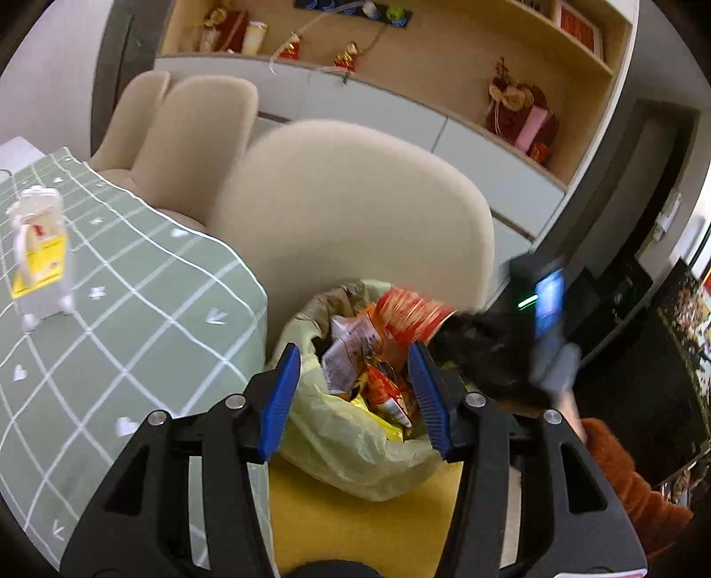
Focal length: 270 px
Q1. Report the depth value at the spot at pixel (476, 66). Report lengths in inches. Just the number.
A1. 26.1

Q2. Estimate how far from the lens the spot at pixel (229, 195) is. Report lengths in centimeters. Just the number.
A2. 24.7

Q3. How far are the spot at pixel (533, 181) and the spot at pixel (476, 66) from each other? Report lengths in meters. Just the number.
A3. 0.493

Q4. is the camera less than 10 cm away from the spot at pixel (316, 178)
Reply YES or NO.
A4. NO

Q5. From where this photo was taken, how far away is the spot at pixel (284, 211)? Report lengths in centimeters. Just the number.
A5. 27.4

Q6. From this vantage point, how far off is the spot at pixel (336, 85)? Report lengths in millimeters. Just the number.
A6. 623

